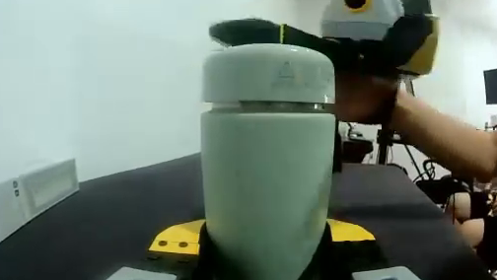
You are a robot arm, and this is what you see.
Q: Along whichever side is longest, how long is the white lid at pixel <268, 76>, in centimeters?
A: 5 centimeters
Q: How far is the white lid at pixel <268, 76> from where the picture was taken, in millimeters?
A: 68 millimeters
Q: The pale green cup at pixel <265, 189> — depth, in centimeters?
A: 7 centimeters
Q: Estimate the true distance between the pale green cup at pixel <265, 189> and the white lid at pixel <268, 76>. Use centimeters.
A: 4 centimeters
